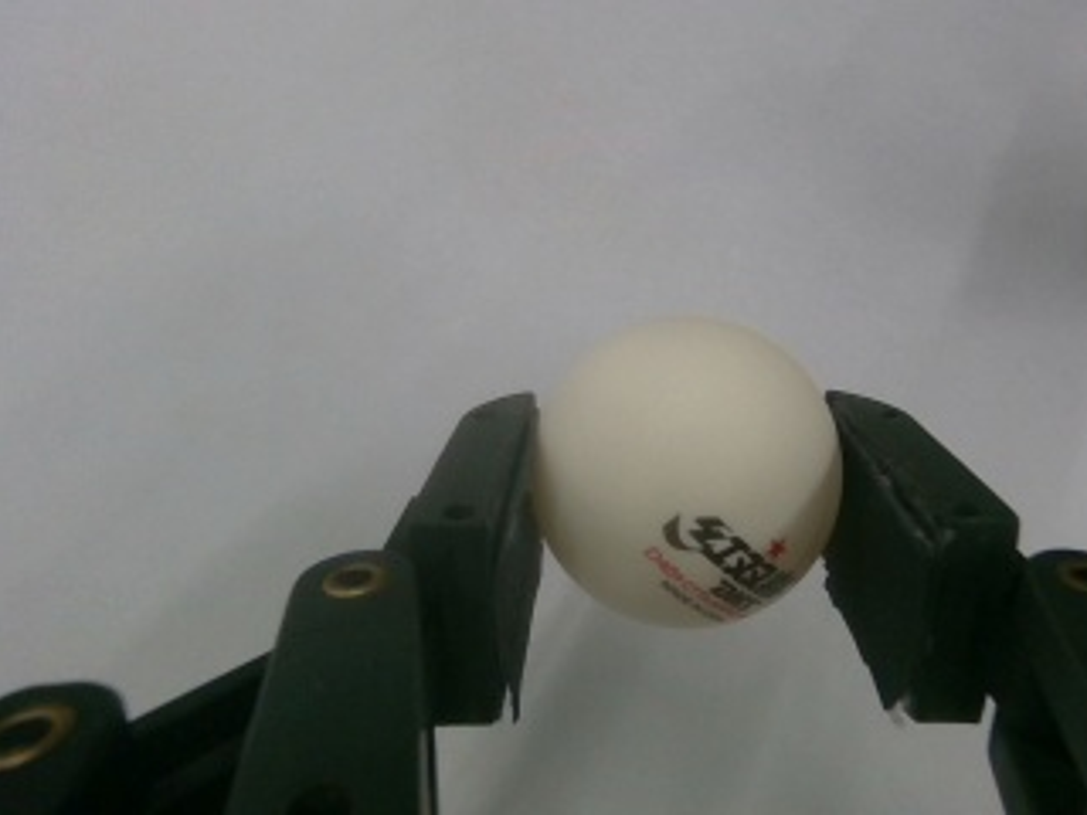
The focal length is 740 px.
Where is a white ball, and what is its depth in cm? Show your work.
Pixel: (684, 463)
Edge pixels: (687, 320), (687, 626)
Apparent size = 626 − 320 = 306 px
True size ≈ 3.1 cm
Distance from the camera = focal length × true size / apparent size = 740 × 3.1 / 306 = 7.5 cm
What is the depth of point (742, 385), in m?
0.073
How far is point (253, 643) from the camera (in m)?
0.137
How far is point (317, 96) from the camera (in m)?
0.220
